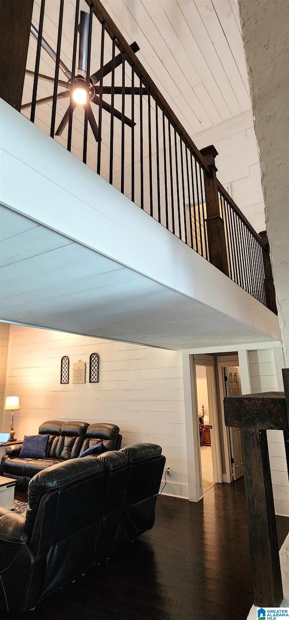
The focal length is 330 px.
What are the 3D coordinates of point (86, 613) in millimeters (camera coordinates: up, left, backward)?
(-2153, 411, -2307)

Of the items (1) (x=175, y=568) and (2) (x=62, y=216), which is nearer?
(2) (x=62, y=216)

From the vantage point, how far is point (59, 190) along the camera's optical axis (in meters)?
1.17

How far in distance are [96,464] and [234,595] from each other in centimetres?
145

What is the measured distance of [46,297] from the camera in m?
2.04

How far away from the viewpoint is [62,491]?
2.29m

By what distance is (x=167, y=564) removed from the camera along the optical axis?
2961 millimetres

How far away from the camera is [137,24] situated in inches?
144

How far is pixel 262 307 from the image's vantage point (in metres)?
3.68

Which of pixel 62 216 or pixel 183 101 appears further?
pixel 183 101

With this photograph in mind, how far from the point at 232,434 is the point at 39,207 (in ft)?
18.8

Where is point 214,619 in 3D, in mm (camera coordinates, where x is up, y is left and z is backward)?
(-2152, -486, -2266)

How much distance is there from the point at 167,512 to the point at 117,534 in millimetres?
1426

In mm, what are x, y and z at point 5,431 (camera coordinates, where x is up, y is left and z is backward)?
(-2675, 3053, -7152)

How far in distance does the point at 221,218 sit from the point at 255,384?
8.81 feet

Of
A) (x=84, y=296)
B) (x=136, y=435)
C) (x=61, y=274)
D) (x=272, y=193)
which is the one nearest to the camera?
(x=272, y=193)

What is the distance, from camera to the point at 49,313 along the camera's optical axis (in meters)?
2.54

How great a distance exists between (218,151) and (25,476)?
19.8ft

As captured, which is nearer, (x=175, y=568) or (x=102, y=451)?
(x=175, y=568)

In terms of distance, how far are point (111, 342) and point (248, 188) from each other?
3.47 m

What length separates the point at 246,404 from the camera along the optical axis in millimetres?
979

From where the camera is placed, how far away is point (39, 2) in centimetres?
367

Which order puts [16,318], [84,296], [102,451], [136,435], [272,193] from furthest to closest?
[136,435] > [102,451] > [16,318] > [84,296] > [272,193]
